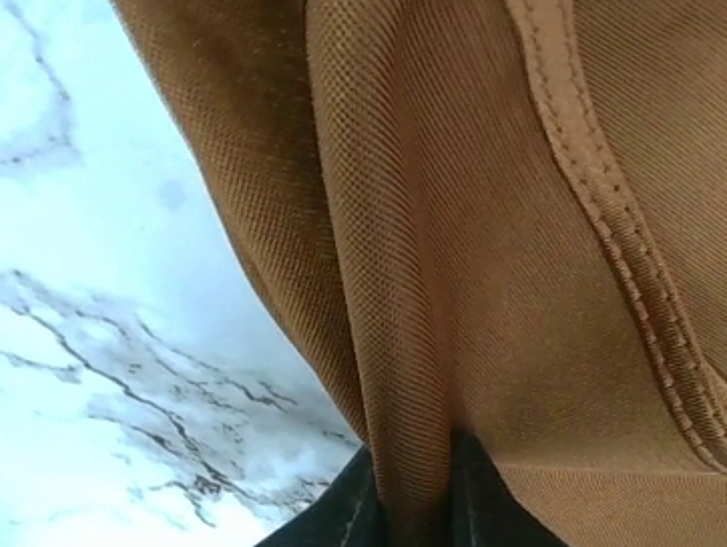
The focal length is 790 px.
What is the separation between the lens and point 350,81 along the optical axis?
0.328ft

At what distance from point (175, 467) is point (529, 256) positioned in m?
0.080

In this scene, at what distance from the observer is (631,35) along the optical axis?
0.108 m

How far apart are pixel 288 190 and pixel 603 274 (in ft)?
0.172

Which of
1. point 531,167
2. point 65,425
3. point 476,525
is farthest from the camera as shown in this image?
point 65,425

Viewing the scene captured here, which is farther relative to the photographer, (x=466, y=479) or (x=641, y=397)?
(x=641, y=397)

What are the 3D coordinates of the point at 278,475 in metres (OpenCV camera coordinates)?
(-0.017, 0.039, 0.154)

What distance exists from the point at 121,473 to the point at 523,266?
0.286 feet

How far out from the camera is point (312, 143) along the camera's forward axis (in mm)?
113

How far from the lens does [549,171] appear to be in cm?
11.9

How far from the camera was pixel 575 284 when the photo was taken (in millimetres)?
127

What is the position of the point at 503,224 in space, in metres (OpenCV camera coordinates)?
(0.022, -0.008, 0.121)

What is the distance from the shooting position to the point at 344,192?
4.18 inches

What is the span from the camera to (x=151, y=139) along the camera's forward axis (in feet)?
0.394

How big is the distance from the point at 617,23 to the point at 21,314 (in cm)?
10.4

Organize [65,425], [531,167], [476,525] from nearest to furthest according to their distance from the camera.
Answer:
[476,525], [531,167], [65,425]

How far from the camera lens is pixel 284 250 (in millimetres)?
118

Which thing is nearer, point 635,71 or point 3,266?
point 635,71

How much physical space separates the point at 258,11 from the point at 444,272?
1.75 inches

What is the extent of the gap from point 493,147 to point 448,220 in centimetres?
1.2

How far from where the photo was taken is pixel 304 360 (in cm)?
13.9

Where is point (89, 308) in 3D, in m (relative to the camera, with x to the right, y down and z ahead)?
(-0.045, 0.006, 0.136)
